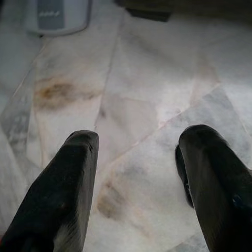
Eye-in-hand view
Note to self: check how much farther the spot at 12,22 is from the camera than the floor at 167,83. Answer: That's about 0.197 m.
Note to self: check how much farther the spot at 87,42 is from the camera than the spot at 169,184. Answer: That's about 0.135 m.
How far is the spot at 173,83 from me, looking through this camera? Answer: Depth: 0.642 m.
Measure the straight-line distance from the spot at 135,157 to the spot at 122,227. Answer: About 0.213 m, straight-line.
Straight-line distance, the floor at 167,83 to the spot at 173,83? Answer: Close to 0.019 m.
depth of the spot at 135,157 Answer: About 0.650 m from the camera.
